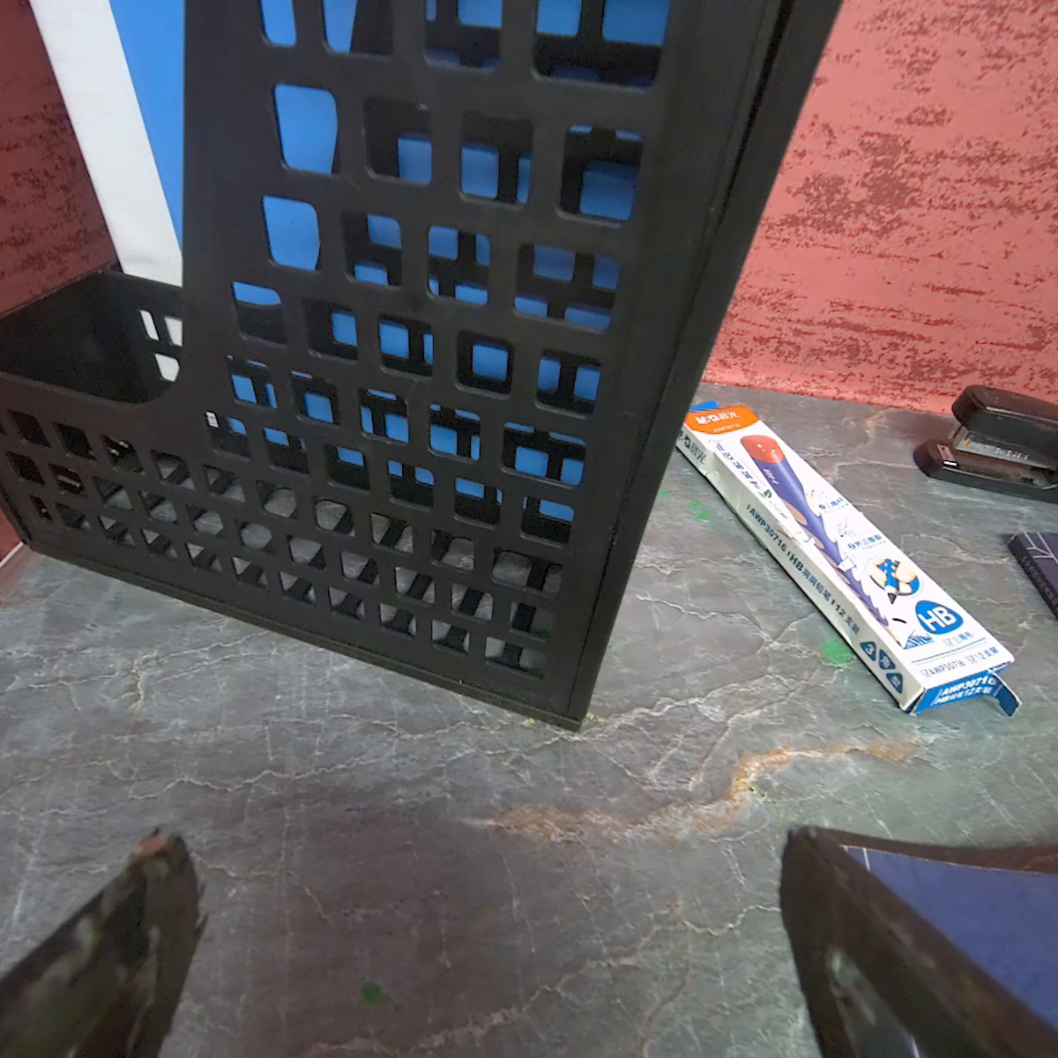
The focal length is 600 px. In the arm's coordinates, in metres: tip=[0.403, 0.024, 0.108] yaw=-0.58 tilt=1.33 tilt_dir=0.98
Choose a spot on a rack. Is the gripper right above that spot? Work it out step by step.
Rack: pixel (381, 413)
Going straight down, the gripper lands at: (466, 1024)
Gap right in the image ≈ -0.031 m
Gap up in the image ≈ 0.105 m
Image right, in the arm's axes = (cos(yaw), sin(yaw)) = (cos(-0.58), sin(-0.58)) = (0.836, -0.548)
Image up, in the arm's axes = (-sin(yaw), cos(yaw)) = (0.548, 0.836)
Move = gap right × image right + gap up × image up = -0.031 × (0.836, -0.548) + 0.105 × (0.548, 0.836) = (0.032, 0.105) m
Target = tip + move = (0.403, 0.024) + (0.032, 0.105) = (0.435, 0.129) m
Length of the move = √(0.032² + 0.105²) = 0.110 m
Lined up (within 0.02 m)? 0.110 ≥ 0.02, so no
